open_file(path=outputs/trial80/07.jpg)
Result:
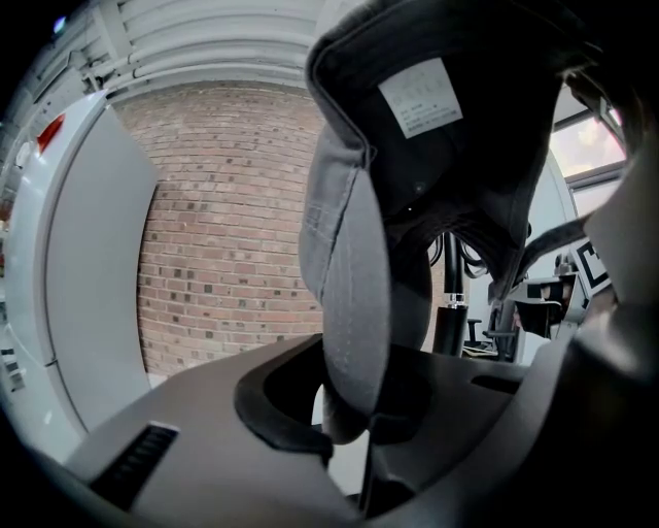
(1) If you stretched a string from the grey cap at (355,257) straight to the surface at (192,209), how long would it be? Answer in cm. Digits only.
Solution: 93.1
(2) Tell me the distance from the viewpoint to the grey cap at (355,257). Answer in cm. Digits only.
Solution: 7.4
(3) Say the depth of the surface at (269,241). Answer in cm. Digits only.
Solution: 74.7
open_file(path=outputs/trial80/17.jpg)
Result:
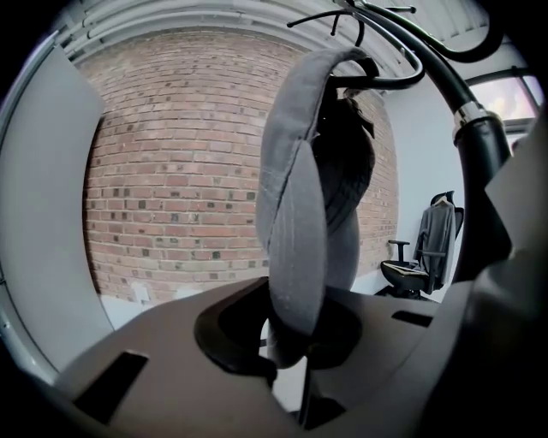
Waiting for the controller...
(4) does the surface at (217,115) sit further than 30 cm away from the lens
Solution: yes
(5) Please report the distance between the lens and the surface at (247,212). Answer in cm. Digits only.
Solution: 62.2
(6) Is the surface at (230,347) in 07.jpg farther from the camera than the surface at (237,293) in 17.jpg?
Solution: yes
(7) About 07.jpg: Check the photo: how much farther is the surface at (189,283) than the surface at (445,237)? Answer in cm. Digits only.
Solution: 38.2
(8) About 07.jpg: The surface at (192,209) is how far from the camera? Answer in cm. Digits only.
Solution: 61.6
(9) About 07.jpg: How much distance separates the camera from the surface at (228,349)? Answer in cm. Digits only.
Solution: 63.4
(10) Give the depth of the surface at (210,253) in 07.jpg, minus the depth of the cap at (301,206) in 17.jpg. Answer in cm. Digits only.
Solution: 57.8
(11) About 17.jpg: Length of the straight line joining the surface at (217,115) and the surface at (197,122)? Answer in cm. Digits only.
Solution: 10.8
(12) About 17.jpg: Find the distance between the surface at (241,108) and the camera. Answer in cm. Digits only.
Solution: 56.4
